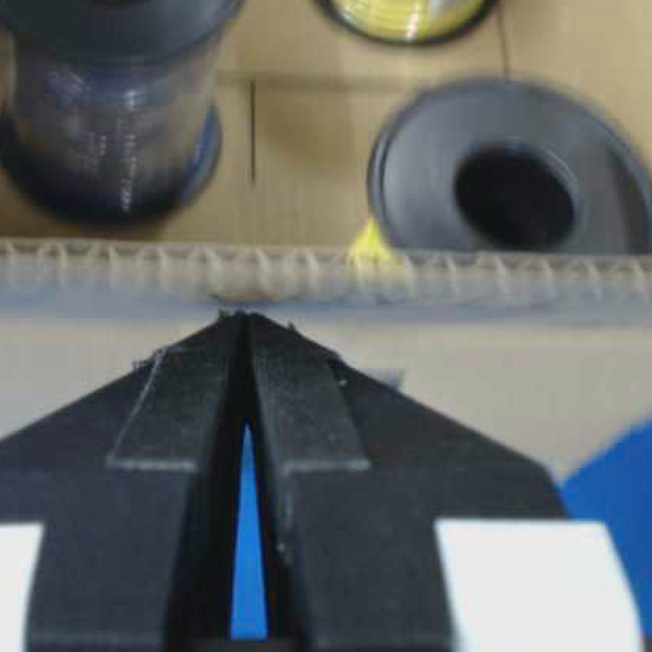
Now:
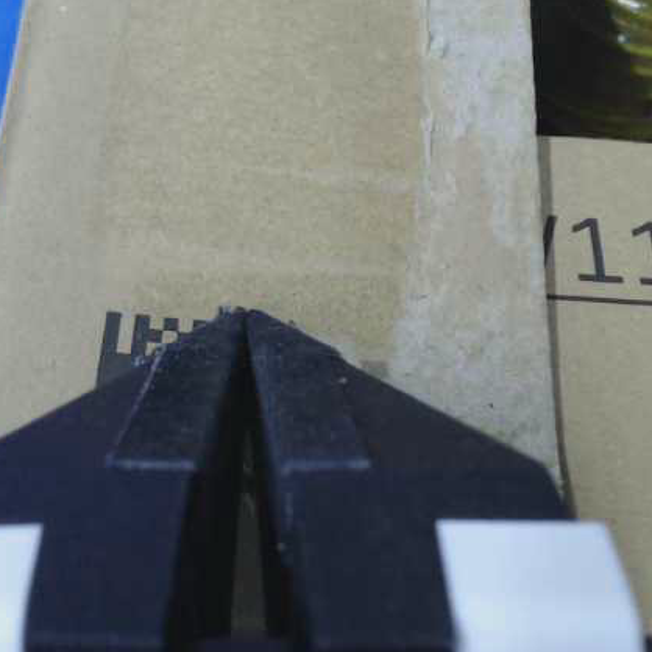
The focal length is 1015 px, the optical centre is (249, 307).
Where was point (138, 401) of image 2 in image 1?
on the gripper
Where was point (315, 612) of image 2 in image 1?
on the gripper
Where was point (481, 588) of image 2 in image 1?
on the gripper
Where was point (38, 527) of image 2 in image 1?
on the gripper
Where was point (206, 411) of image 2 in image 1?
on the gripper
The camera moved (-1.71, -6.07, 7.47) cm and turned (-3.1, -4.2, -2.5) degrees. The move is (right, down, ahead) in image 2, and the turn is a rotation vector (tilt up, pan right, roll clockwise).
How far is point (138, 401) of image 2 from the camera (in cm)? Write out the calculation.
Same point in image 1: it moves with the camera, so can't triangulate
Estimated depth ~ 11.8 cm
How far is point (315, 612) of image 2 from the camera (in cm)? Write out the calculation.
Same point in image 1: it moves with the camera, so can't triangulate
Estimated depth ~ 7.6 cm
